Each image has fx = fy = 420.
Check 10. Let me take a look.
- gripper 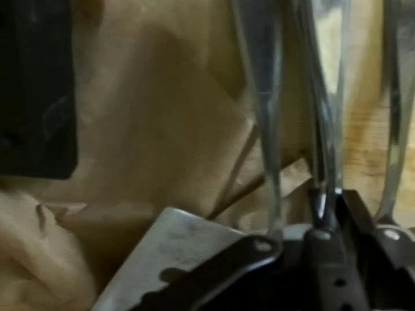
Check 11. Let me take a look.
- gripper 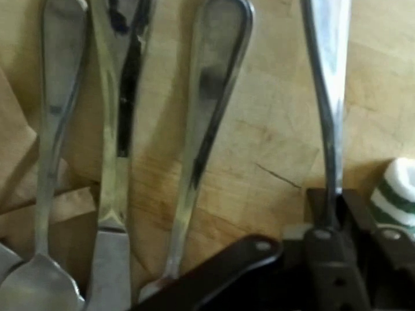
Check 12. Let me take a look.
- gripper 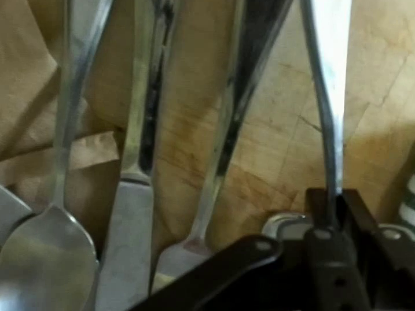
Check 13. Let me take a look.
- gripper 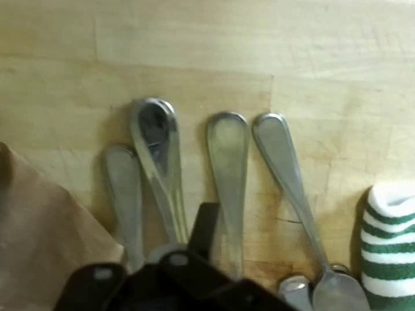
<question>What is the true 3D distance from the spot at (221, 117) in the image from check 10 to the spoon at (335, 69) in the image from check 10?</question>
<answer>1.9 inches</answer>
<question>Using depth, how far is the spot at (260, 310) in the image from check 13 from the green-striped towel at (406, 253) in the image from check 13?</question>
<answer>7.8 inches</answer>
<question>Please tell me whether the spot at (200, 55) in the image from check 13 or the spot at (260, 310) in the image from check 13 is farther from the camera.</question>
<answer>The spot at (200, 55) in the image from check 13</answer>
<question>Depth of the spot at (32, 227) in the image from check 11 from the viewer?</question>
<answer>7.7 inches</answer>
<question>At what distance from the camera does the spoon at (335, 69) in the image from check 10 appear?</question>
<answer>6.1 inches</answer>
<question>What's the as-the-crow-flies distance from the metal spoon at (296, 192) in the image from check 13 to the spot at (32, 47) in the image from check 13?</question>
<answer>6.3 inches</answer>
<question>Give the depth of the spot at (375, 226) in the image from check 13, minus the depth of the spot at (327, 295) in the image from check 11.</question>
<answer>6.2 inches</answer>
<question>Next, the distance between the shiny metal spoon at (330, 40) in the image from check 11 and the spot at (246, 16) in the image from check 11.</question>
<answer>1.6 inches</answer>
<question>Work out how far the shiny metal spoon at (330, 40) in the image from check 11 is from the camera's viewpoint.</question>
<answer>5.6 inches</answer>
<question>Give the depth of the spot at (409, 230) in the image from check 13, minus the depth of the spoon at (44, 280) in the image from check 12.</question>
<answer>2.6 inches</answer>
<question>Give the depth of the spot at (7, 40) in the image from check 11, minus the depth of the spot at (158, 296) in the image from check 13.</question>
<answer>2.6 inches</answer>
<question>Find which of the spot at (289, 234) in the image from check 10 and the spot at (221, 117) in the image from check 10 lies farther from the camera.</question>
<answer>The spot at (289, 234) in the image from check 10</answer>
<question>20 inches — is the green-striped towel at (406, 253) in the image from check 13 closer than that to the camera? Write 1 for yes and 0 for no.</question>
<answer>1</answer>
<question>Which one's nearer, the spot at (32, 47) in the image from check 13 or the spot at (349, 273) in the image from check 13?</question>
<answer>The spot at (32, 47) in the image from check 13</answer>
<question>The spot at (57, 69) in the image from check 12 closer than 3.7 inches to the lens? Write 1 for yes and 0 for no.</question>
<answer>0</answer>
